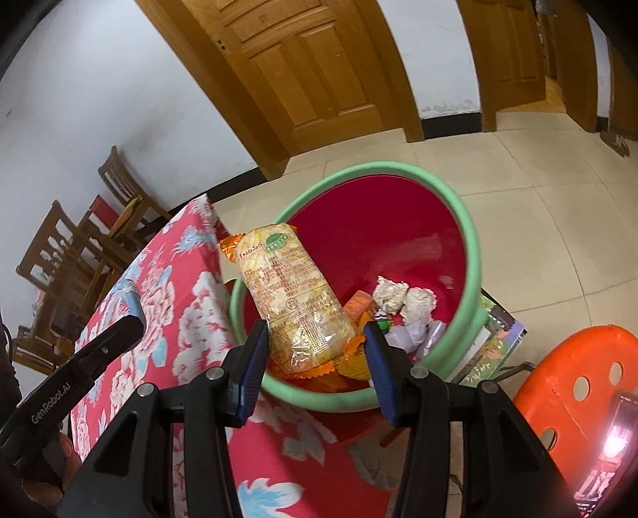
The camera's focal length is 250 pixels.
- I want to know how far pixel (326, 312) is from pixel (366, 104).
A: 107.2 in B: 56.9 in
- B
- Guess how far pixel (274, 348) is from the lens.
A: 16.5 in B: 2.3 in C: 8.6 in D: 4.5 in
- D
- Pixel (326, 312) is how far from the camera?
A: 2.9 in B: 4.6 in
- B
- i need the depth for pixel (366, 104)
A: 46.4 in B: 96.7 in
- A
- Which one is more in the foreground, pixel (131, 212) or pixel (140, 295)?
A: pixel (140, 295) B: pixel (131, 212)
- A
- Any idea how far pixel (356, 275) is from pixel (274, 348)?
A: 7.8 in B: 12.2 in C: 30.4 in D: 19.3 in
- B
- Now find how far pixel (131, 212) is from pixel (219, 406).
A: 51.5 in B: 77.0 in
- B
